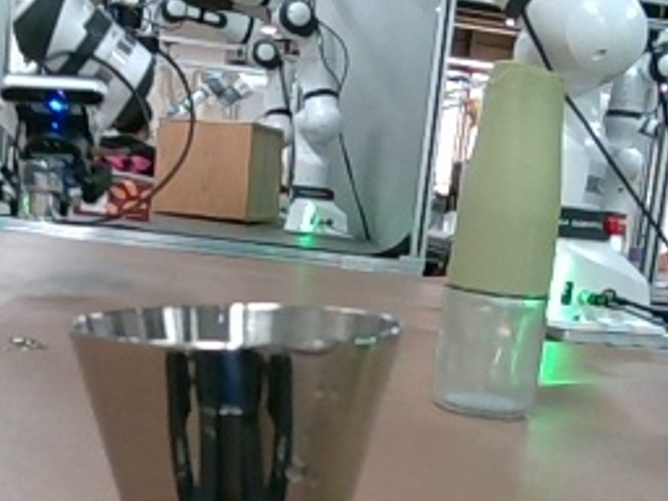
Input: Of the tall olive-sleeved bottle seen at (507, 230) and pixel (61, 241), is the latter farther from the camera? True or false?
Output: True
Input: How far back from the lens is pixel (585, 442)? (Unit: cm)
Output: I'd say 63.5cm.
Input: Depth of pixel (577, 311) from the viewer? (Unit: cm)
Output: Somewhere near 118.8cm.
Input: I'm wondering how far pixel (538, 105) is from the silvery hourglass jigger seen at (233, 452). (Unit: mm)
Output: They're about 595mm apart.
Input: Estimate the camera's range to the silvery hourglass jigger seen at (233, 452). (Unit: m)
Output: Roughly 0.117m.
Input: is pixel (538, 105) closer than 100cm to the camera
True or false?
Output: True
